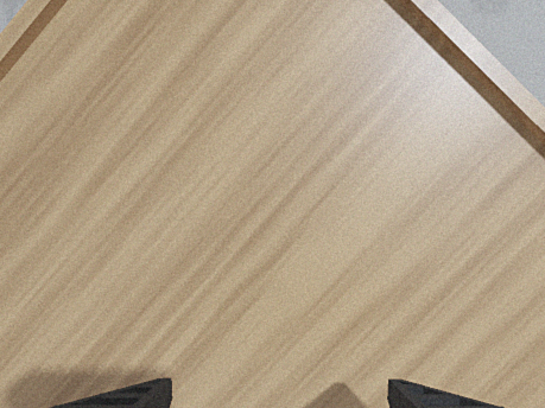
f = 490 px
Which of the tray at <264, 231> and the point at <168, 107> has the smaller distance to the fingertips? Answer: The tray at <264, 231>.
Which way to the point at <135, 164> from the tool tip, left or right? Answer: Left.
Can you see if the point at <488, 265> is left of the fingertips? Answer yes or no. Answer: No.
From the tips of the fingers, how far forward along the approach axis is the point at <135, 164>? Answer: 51 mm.
Given the gripper's current pointing direction, how far ahead of the fingertips is the point at <488, 265>? Answer: 43 mm.
